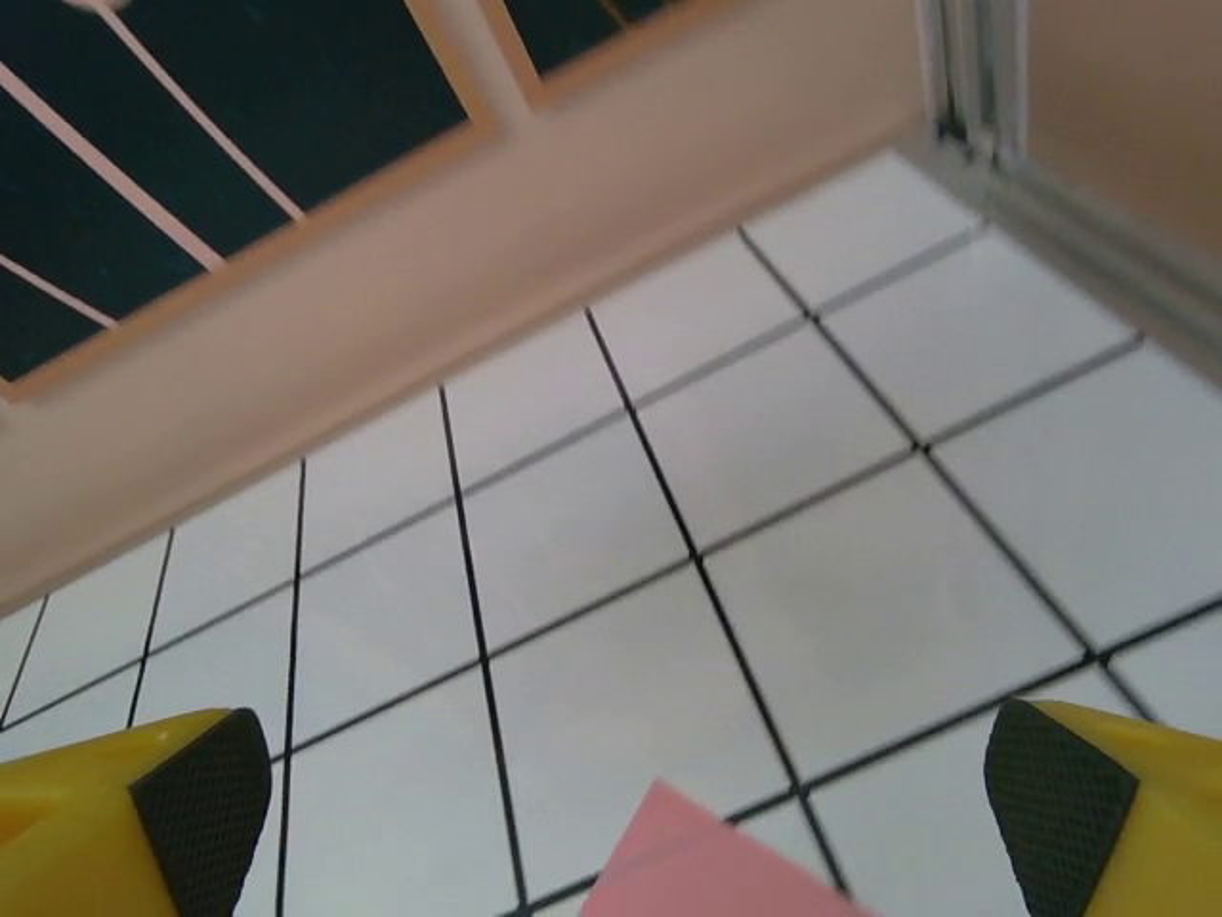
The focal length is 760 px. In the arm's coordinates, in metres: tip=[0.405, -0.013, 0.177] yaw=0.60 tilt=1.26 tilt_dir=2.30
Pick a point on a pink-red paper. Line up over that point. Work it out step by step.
Pink-red paper: pixel (680, 864)
Spot straight below the gripper: below the picture
Offset right in the picture ≈ -0.050 m
Offset up in the picture ≈ 0.037 m
Picture right, in the arm's axes = (cos(yaw), sin(yaw)) = (cos(0.60), sin(0.60)) = (0.825, 0.565)
Picture up, in the arm's axes = (-sin(yaw), cos(yaw)) = (-0.565, 0.825)
Move = offset right × picture right + offset up × picture up = -0.050 × (0.825, 0.565) + 0.037 × (-0.565, 0.825) = (-0.062, 0.002) m
Goal = tip + move = (0.405, -0.013) + (-0.062, 0.002) = (0.343, -0.011) m
Length of the move = √((-0.062)² + 0.002²) = 0.062 m
Lined up already (within 0.02 m)? 0.062 ≥ 0.02, so no
